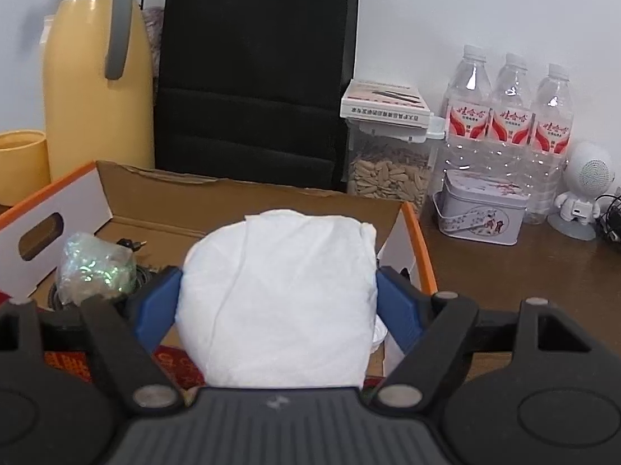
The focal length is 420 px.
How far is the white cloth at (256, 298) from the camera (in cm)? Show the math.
Real span ~ 6.2 cm
Edges: (178, 300), (377, 297)
Span in the image = sqrt((377 - 178)**2 + (300 - 297)**2) = 199 px
Distance = focal length * real span / span in the image = 420 * 6.2 / 199 = 13.1 cm
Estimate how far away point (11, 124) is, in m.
0.824
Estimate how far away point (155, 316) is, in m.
0.107
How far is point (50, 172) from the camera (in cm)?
47.4
